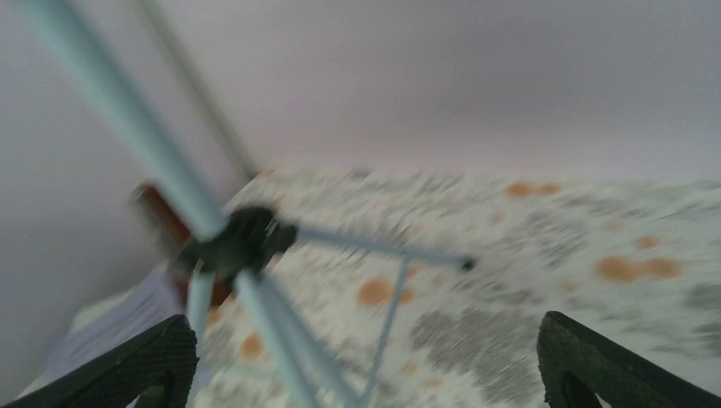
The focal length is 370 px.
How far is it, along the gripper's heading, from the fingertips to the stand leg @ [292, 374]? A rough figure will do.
6 cm.
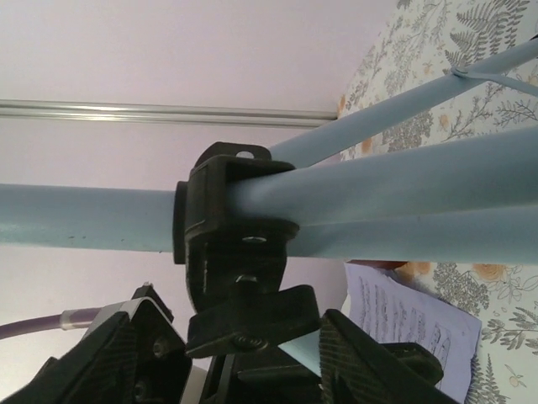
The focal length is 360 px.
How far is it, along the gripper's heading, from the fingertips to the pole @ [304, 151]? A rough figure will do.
7 cm.
